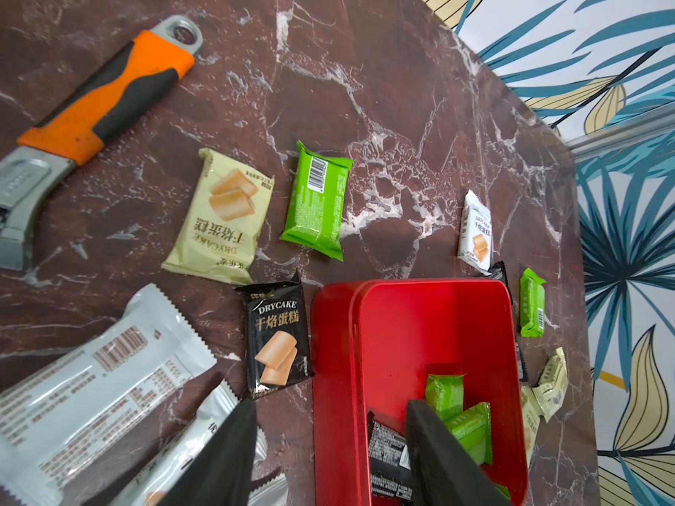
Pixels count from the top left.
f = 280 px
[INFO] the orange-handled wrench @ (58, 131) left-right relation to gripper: left
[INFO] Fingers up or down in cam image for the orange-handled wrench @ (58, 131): up
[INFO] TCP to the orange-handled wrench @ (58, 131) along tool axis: 3.5 in
